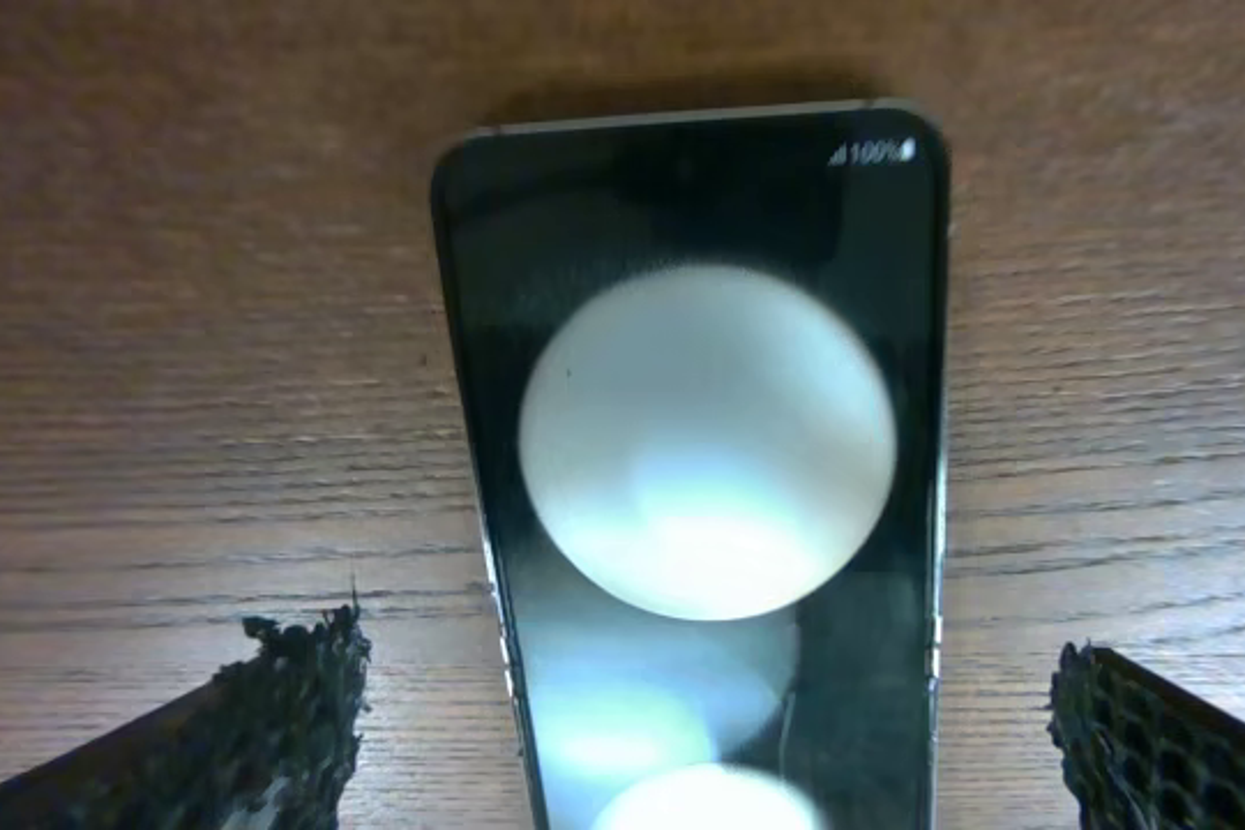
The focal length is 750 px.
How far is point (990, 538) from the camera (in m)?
0.122
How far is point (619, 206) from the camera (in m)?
0.102
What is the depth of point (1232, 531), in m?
0.120
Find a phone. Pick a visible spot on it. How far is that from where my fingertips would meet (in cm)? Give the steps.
Where the fingertips would meet: at (714, 680), depth ≈ 9.5 cm
Phone: at (692, 254), depth ≈ 10.3 cm
Ahead = object depth - fingertip depth = 10.3 - 9.5 = 0.8 cm
Right of the fingertips ≈ -0.3 cm
Down from the fingertips ≈ -5.6 cm
Distance = √(ahead² + right² + down²) = √(0.8² + (-0.3)² + (-5.6)²) = 5.7 cm
